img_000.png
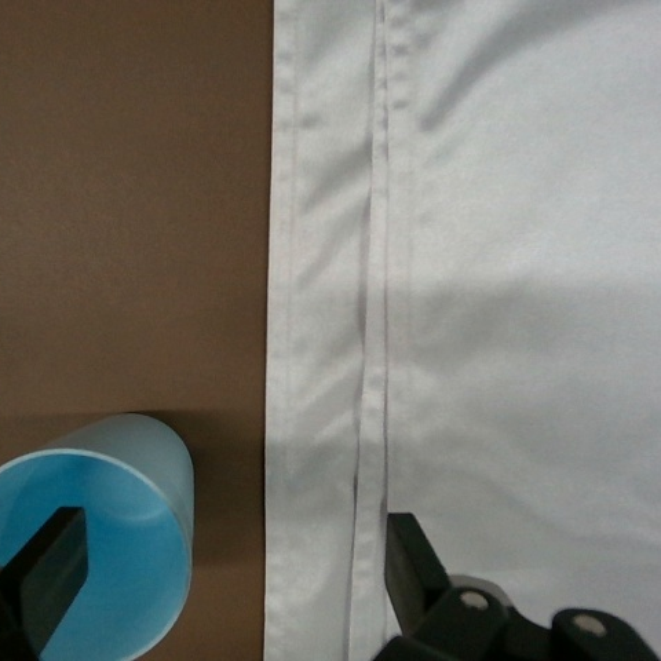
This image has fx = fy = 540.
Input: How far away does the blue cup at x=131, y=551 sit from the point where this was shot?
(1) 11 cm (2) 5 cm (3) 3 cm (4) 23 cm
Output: 4
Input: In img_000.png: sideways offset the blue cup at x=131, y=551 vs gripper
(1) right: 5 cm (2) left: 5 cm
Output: 2
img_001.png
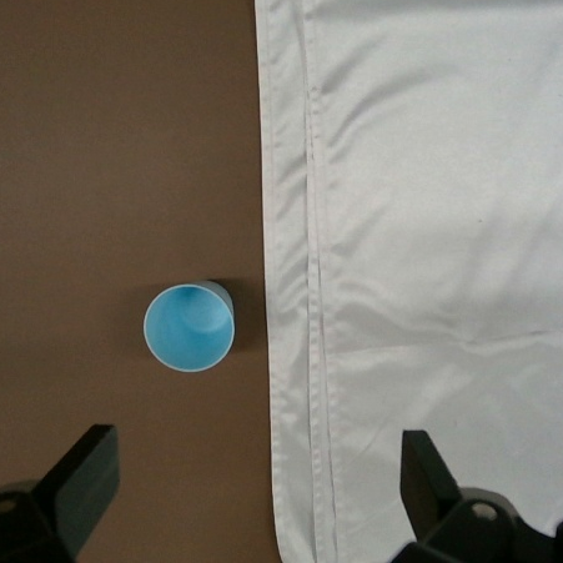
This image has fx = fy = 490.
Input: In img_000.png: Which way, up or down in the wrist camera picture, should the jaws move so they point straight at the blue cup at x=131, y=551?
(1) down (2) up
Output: 1
